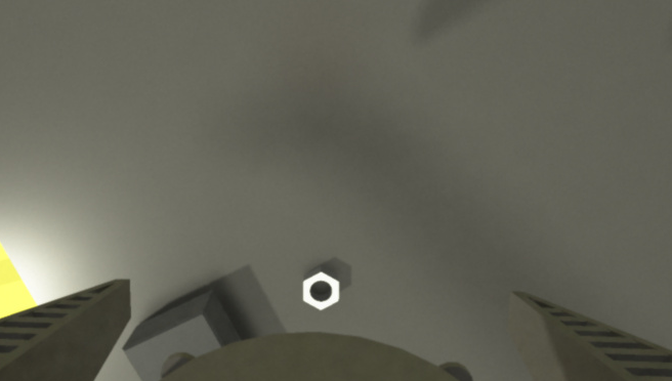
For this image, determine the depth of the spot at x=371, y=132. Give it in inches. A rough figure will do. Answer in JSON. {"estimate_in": 11}
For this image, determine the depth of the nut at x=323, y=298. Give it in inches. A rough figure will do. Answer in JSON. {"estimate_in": 11}
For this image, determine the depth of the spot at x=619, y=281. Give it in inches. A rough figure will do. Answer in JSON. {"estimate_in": 11}
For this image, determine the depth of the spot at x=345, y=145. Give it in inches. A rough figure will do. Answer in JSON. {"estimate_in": 11}
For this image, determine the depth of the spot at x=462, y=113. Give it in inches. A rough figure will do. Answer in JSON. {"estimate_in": 11}
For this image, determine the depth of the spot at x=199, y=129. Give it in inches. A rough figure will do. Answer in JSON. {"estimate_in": 10}
